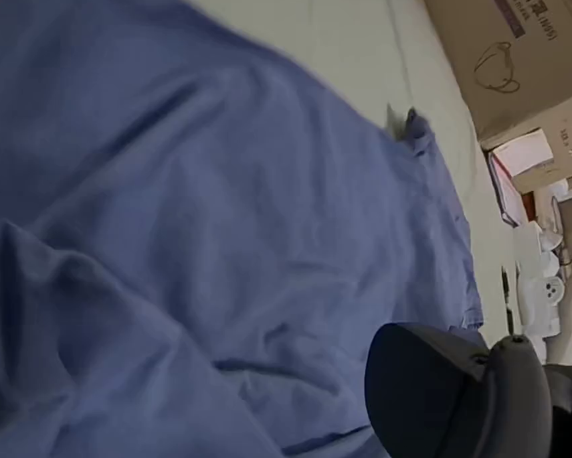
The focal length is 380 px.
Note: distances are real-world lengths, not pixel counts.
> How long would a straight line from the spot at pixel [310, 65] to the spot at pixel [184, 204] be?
23.2 cm
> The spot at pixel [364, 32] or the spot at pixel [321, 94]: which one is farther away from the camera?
the spot at pixel [364, 32]
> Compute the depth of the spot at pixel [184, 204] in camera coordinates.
20.5 cm
